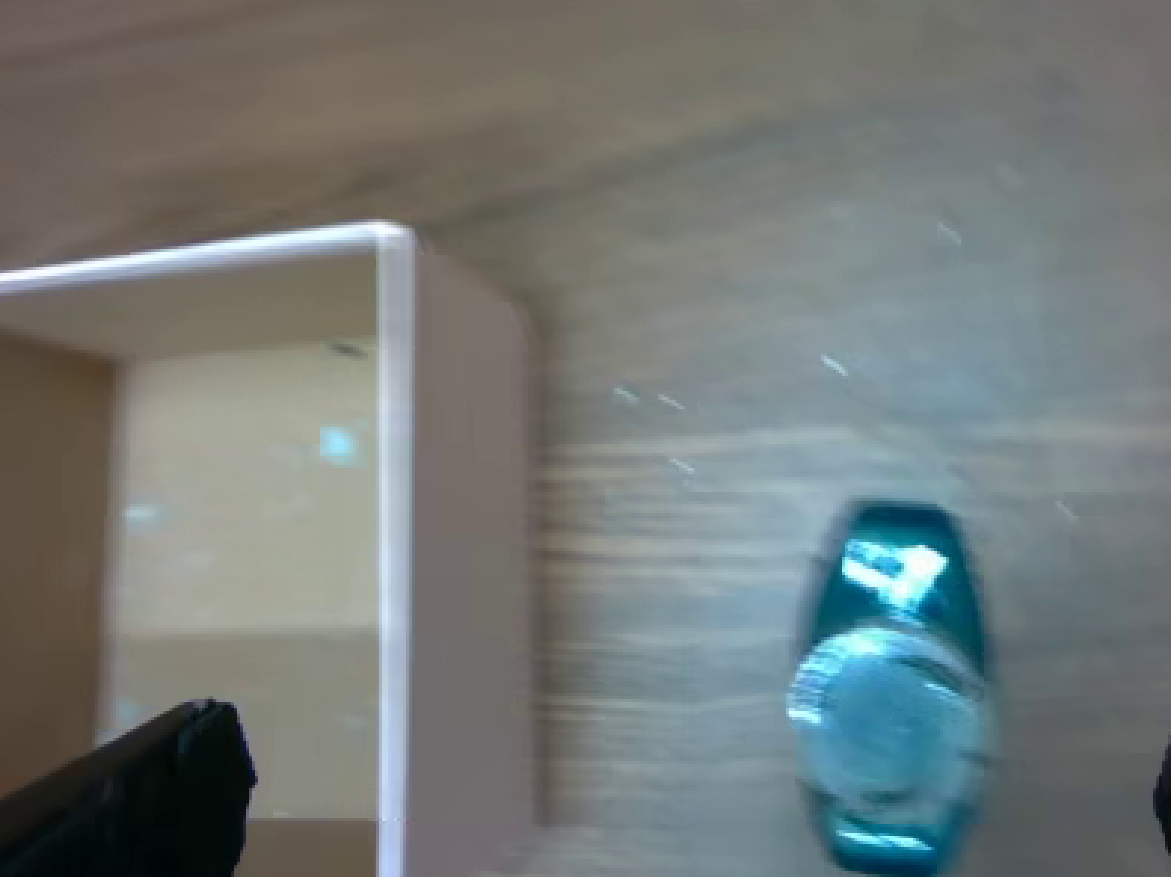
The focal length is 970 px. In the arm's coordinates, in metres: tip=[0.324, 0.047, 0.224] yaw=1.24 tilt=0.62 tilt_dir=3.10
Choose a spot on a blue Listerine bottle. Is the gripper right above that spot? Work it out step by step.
Blue Listerine bottle: at (887, 703)
Spot straight below the gripper: (833, 622)
Gap right in the picture ≈ 0.019 m
Gap up in the picture ≈ -0.002 m
Picture right, in the arm's axes = (cos(yaw), sin(yaw)) = (cos(1.24), sin(1.24)) = (0.325, 0.946)
Picture up, in the arm's axes = (-sin(yaw), cos(yaw)) = (-0.946, 0.325)
Move = gap right × picture right + gap up × picture up = 0.019 × (0.325, 0.946) + (-0.002) × (-0.946, 0.325) = (0.008, 0.017) m
Goal = tip + move = (0.324, 0.047) + (0.008, 0.017) = (0.332, 0.064) m
Distance to move = √(0.008² + 0.017²) = 0.019 m
Lined up (within 0.02 m)? 0.019 < 0.02, so yes
